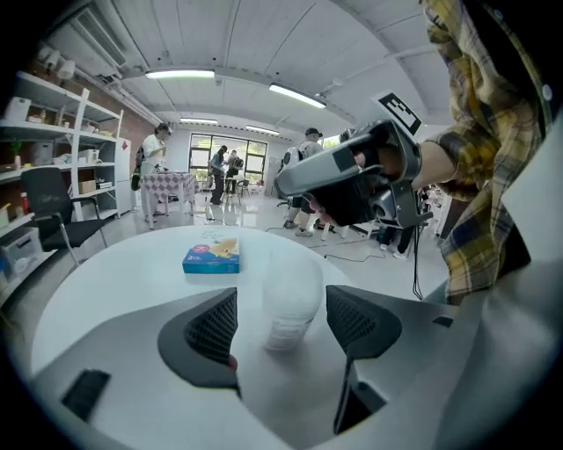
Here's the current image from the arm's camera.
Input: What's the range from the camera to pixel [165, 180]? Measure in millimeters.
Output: I'd estimate 1359 millimeters.
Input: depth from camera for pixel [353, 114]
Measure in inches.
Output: It's roughly 103.5 inches from the lens.
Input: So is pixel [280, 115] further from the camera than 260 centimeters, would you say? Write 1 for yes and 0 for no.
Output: 1
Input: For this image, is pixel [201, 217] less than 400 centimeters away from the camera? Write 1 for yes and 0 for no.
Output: 1
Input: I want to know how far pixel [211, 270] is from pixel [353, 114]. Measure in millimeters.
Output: My estimate is 4262 millimeters.
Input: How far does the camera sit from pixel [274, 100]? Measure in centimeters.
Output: Looks like 264.9 centimeters.
